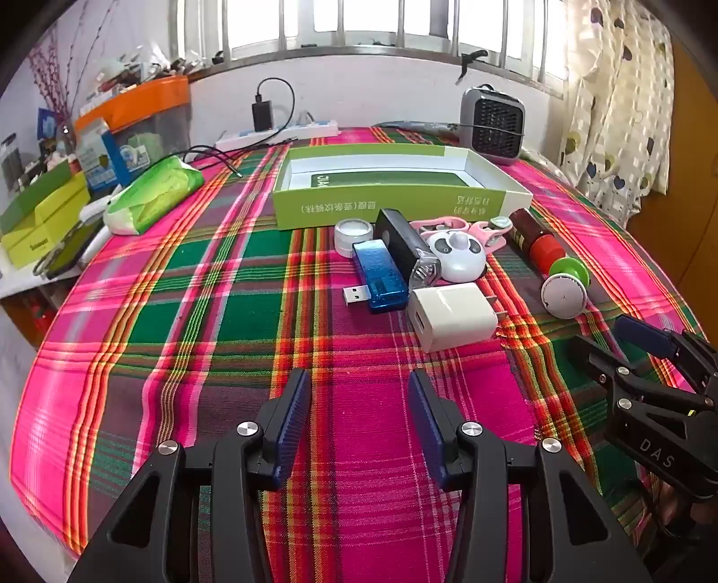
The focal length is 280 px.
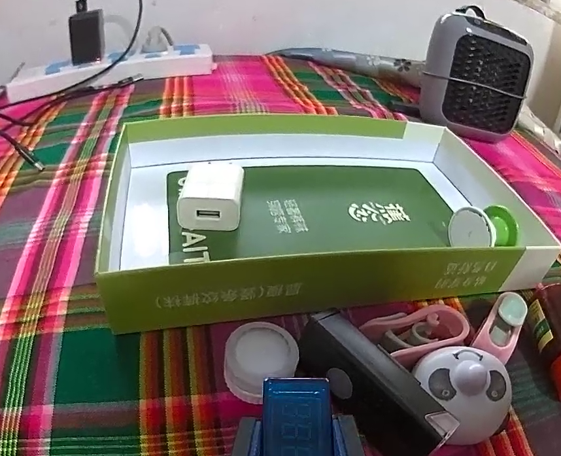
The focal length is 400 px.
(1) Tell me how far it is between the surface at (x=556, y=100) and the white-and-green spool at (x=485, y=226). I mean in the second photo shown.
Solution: 70.9 cm
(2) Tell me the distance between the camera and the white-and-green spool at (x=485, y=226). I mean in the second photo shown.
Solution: 20.0 cm
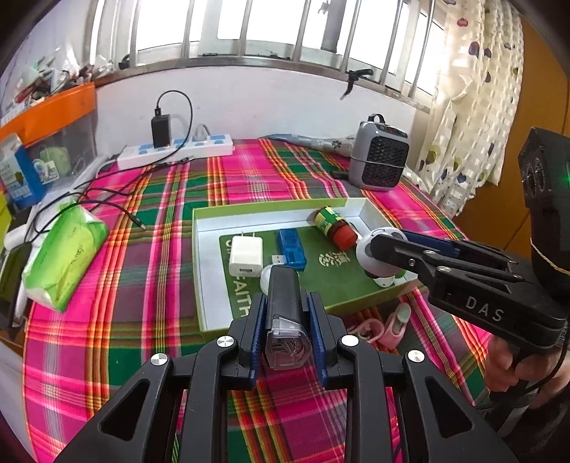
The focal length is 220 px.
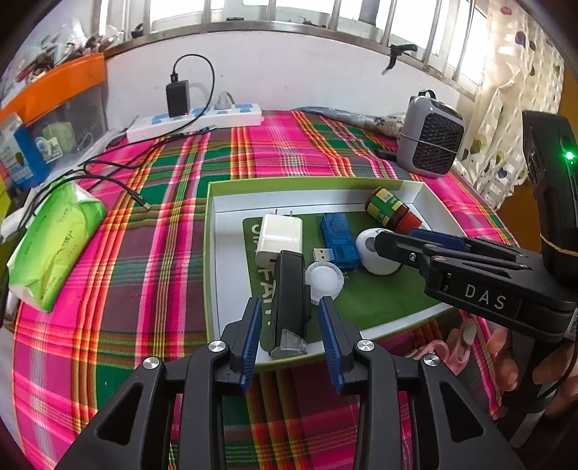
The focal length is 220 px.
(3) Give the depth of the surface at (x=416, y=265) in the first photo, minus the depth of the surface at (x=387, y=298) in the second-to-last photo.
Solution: -6.1 cm
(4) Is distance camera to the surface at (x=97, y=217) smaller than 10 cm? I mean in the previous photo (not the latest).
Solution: nope
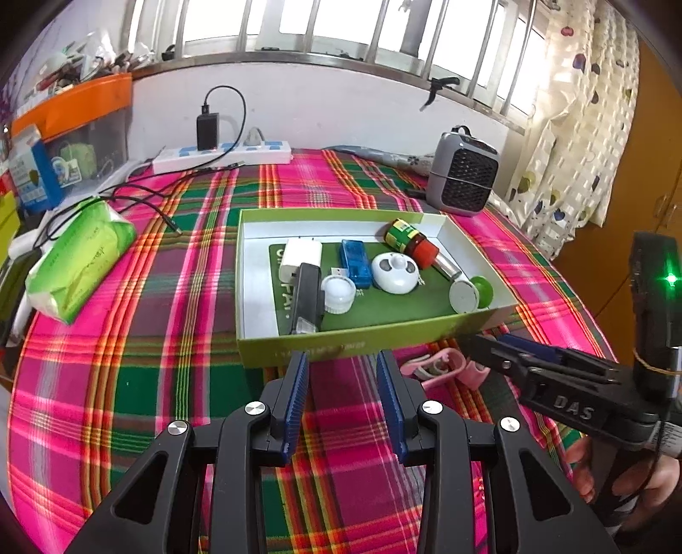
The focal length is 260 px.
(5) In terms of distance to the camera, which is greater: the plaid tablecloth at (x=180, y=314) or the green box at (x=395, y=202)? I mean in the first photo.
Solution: the green box
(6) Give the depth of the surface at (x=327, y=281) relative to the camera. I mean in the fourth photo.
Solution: 14.7 cm
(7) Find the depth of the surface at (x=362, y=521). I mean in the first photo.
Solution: 8.3 cm
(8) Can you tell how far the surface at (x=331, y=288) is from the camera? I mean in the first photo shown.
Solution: 17.2 cm
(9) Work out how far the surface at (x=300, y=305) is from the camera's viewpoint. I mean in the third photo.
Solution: 10.7 cm
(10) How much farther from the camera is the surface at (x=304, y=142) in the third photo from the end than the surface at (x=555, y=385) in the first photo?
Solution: 38.7 cm
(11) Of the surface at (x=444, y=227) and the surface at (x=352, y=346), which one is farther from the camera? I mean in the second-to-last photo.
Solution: the surface at (x=444, y=227)
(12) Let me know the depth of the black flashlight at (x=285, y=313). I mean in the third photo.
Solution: 9.8 cm
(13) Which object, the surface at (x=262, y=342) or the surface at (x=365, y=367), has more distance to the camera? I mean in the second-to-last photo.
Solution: the surface at (x=262, y=342)
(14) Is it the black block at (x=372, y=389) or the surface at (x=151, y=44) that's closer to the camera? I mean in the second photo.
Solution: the black block at (x=372, y=389)
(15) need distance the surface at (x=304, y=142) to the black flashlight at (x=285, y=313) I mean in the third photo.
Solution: 49.9 cm
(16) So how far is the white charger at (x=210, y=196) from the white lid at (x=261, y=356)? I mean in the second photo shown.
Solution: 9.7 cm
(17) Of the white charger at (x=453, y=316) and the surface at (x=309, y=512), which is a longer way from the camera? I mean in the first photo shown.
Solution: the white charger at (x=453, y=316)
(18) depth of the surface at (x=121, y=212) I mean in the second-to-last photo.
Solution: 19.0 cm
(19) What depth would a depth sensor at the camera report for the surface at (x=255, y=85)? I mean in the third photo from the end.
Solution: 43.8 cm
